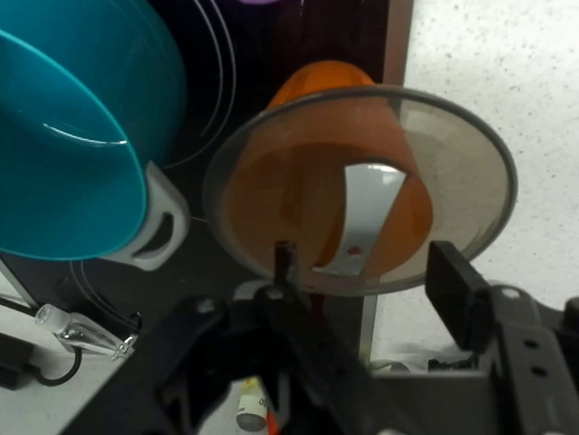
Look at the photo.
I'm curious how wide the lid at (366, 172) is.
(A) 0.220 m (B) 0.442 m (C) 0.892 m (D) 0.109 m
D
